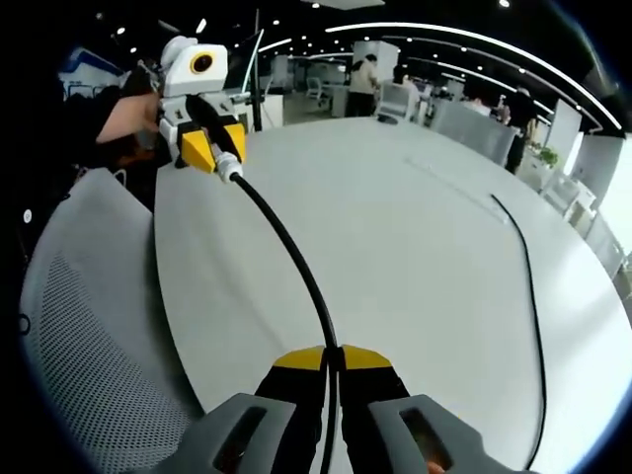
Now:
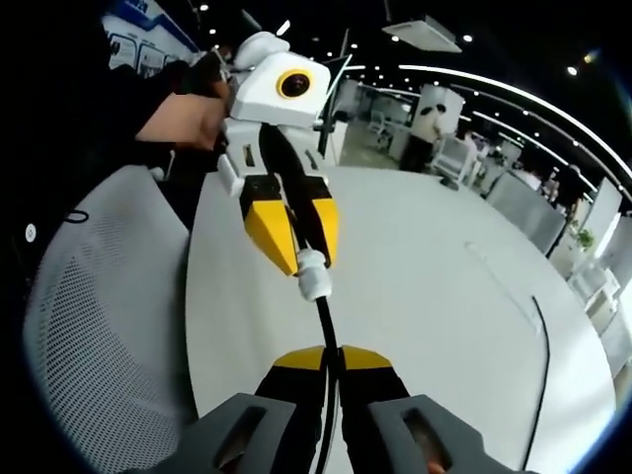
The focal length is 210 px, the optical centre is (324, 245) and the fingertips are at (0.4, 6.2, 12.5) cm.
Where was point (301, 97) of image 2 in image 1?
[208, 69]
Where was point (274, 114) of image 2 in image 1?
[192, 86]
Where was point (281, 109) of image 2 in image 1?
[197, 81]
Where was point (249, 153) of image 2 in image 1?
[179, 114]
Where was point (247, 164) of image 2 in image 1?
[178, 118]
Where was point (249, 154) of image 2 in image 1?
[179, 114]
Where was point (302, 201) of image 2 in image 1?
[218, 131]
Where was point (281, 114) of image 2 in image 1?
[197, 84]
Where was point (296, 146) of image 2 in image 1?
[212, 102]
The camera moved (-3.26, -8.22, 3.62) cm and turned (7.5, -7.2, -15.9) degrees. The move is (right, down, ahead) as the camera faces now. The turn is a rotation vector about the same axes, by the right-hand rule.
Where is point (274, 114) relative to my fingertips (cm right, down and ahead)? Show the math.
Same point in image 1: (192, 86)
Lens distortion: too large to triangulate
Estimated depth ≈ 15.4 cm
Right of the camera ≈ -4.4 cm
Down from the camera ≈ -11.6 cm
From the fingertips = (right, down, depth) − fingertips = (-4.4, -11.6, 15.4) − (0.4, 6.2, 12.5) = (-4.8, -17.8, 2.9) cm
Between the fingers? no
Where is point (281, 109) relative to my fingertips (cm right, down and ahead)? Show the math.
Same point in image 1: (197, 81)
Lens distortion: too large to triangulate
Estimated depth ≈ 15.2 cm
Right of the camera ≈ -3.7 cm
Down from the camera ≈ -11.9 cm
From the fingertips = (right, down, depth) − fingertips = (-3.7, -11.9, 15.2) − (0.4, 6.2, 12.5) = (-4.1, -18.1, 2.7) cm
Between the fingers? no
